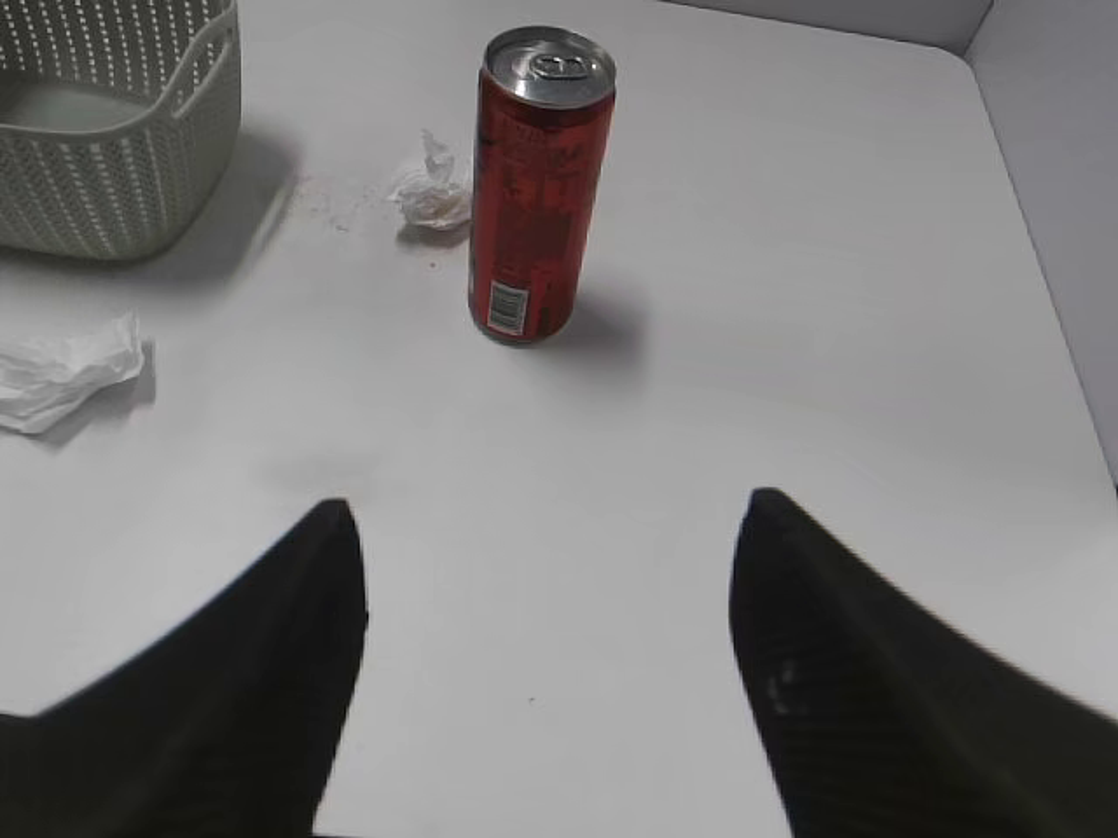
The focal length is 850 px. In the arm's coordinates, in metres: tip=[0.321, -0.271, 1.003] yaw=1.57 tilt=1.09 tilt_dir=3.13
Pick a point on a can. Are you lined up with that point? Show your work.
Can: pixel (545, 82)
Spot straight below the gripper: below the image
Gap right in the image: about 0.003 m
Gap up in the image: about 0.248 m
Image right, in the arm's axes = (cos(yaw), sin(yaw)) = (cos(1.57), sin(1.57)) = (0.001, 1.000)
Image up, in the arm's axes = (-sin(yaw), cos(yaw)) = (-1.000, 0.001)
Move = gap right * image right + gap up * image up = 0.003 * (0.001, 1.000) + 0.248 * (-1.000, 0.001) = (-0.248, 0.003) m
Goal = tip + move = (0.321, -0.271) + (-0.248, 0.003) = (0.073, -0.268) m
Length of the move = sqrt((-0.248)^2 + 0.003^2) = 0.248 m
Lined up (within 0.02 m)? 0.248 >= 0.02, so no
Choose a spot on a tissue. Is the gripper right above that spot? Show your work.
Tissue: pixel (432, 199)
Spot straight below the gripper: below the image
Gap right in the image: about -0.054 m
Gap up in the image: about 0.309 m
Image right, in the arm's axes = (cos(yaw), sin(yaw)) = (cos(1.57), sin(1.57)) = (0.001, 1.000)
Image up, in the arm's axes = (-sin(yaw), cos(yaw)) = (-1.000, 0.001)
Move = gap right * image right + gap up * image up = -0.054 * (0.001, 1.000) + 0.309 * (-1.000, 0.001) = (-0.309, -0.054) m
Goal = tip + move = (0.321, -0.271) + (-0.309, -0.054) = (0.012, -0.325) m
Length of the move = sqrt((-0.309)^2 + (-0.054)^2) = 0.314 m
Lined up (within 0.02 m)? 0.314 >= 0.02, so no
